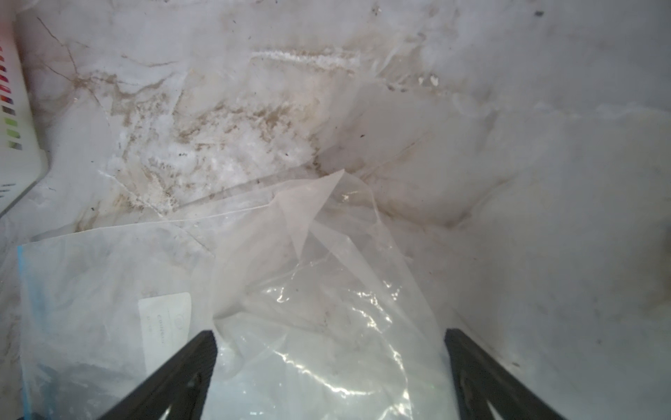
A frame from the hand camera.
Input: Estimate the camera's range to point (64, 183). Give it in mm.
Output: 205mm
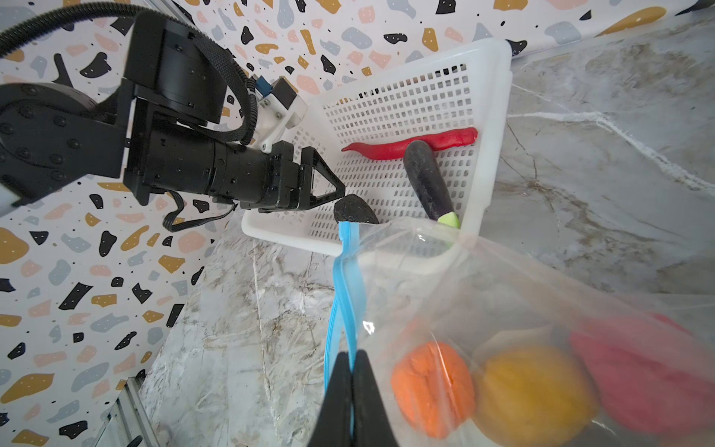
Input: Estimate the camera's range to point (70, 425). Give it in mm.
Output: 515mm
